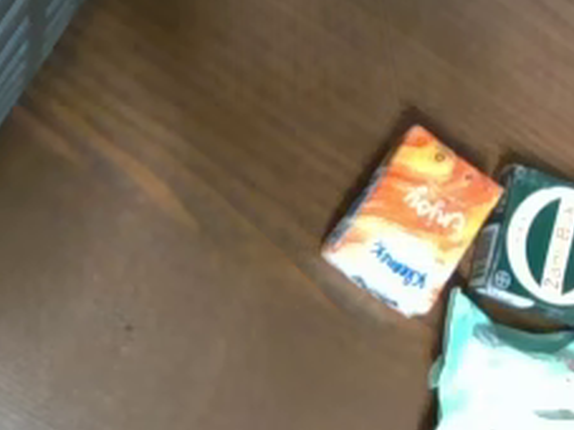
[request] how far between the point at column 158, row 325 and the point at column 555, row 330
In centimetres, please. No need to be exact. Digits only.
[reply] 19
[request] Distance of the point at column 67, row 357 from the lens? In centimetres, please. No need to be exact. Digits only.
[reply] 36
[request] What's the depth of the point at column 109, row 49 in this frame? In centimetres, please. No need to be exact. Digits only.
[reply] 38
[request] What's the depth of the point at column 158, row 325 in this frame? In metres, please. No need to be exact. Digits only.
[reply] 0.37
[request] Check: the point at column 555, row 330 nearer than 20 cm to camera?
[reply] No.
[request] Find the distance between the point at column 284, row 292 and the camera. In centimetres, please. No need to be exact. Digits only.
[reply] 39
